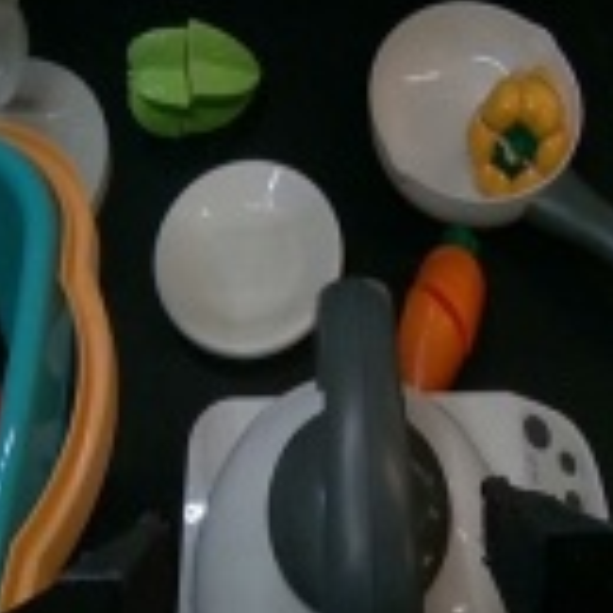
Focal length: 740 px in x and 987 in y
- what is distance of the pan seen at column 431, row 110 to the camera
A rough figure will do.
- Roughly 44 centimetres from the viewpoint.
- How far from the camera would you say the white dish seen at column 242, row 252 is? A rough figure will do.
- Close to 40 centimetres.
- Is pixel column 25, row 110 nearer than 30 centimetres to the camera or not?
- No
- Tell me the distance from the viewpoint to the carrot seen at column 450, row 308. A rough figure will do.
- The carrot seen at column 450, row 308 sits about 34 centimetres away.
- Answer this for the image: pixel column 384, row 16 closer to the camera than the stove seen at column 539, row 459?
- No
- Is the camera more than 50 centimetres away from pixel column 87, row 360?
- No
